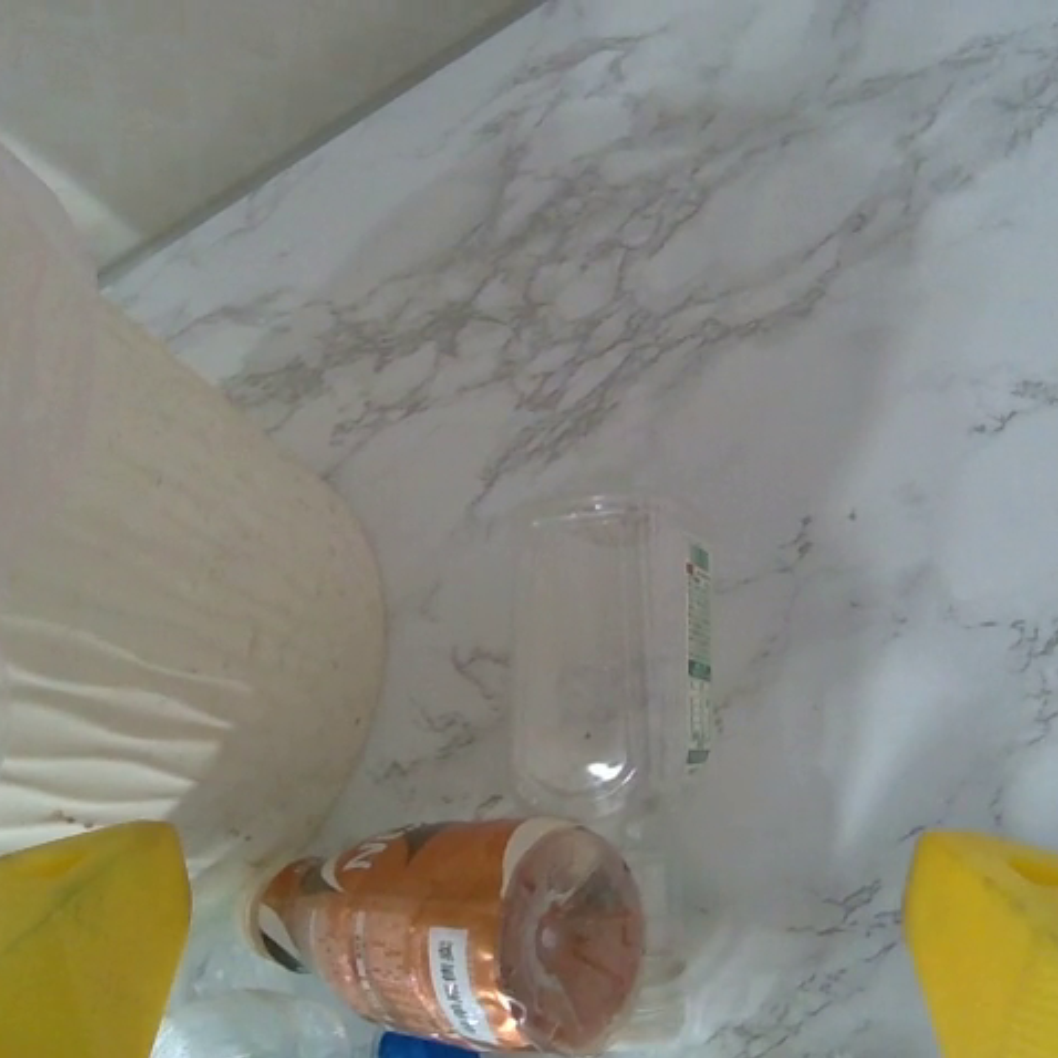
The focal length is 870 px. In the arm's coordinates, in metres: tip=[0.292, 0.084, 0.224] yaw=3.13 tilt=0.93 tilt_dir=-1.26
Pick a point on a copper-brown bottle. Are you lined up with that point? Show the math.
Copper-brown bottle: pixel (454, 928)
Where the gripper would land if lowered vertically: (813, 918)
Gap right in the image ~ -0.069 m
Gap up in the image ~ -0.004 m
Image right, in the arm's axes = (cos(yaw), sin(yaw)) = (cos(3.13), sin(3.13)) = (-1.000, 0.012)
Image up, in the arm's axes = (-sin(yaw), cos(yaw)) = (-0.012, -1.000)
Move = gap right * image right + gap up * image up = -0.069 * (-1.000, 0.012) + (-0.004) * (-0.012, -1.000) = (0.069, 0.003) m
Target = tip + move = (0.292, 0.084) + (0.069, 0.003) = (0.361, 0.087) m
Length of the move = sqrt(0.069**2 + 0.003**2) = 0.069 m
Lined up (within 0.02 m)? 0.069 >= 0.02, so no
